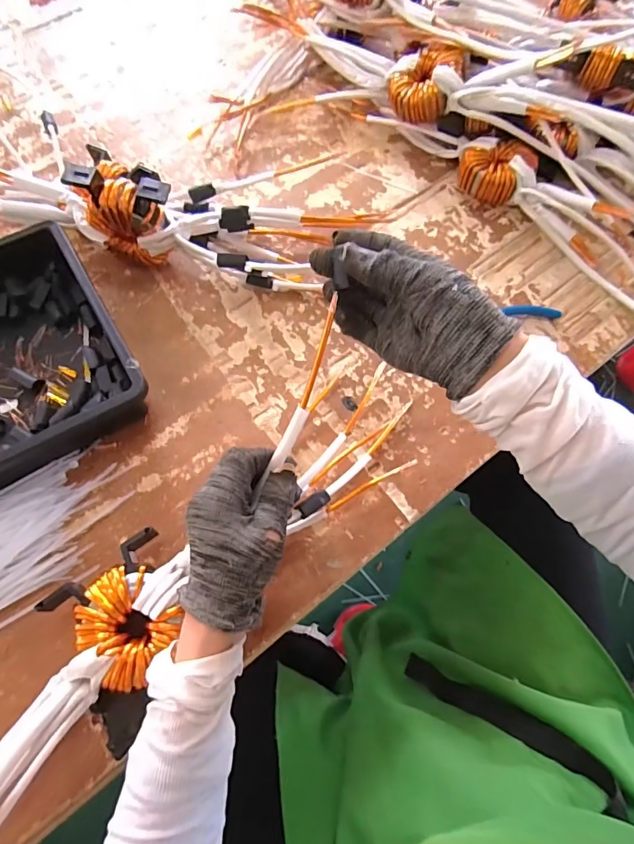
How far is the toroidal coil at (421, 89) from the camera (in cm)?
55.9
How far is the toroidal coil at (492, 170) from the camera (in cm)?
56.1
